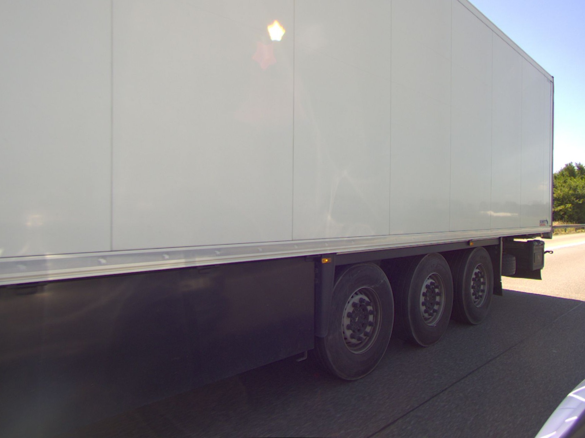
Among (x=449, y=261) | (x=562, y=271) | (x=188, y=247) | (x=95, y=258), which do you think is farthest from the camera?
(x=562, y=271)

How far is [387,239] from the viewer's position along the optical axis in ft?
10.8

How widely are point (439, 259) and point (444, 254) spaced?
5.81ft

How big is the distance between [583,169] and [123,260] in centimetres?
7092

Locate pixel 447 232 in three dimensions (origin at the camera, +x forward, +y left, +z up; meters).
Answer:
(4.11, -1.75, -0.15)

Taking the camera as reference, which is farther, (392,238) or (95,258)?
(392,238)

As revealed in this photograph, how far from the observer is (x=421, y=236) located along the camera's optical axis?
362 cm

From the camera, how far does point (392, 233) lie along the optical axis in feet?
10.8

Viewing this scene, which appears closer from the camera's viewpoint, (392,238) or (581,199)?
(392,238)

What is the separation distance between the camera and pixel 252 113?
237 centimetres

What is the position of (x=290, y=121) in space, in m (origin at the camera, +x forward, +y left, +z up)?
(2.56, 0.01, 0.66)

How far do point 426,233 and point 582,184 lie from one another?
5569 centimetres

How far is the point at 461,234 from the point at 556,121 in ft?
14.2

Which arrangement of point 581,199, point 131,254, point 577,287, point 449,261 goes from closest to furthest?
point 131,254 < point 449,261 < point 577,287 < point 581,199

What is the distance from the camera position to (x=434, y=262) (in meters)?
7.00

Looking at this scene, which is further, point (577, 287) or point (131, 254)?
point (577, 287)

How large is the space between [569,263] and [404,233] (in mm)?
10758

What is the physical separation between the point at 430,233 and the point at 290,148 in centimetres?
202

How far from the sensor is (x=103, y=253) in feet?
5.69

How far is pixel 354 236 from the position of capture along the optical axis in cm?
309

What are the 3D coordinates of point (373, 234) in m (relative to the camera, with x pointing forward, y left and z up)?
(3.10, -0.69, -0.13)

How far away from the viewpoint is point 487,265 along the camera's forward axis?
5.30 meters

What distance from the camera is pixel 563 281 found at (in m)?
8.05
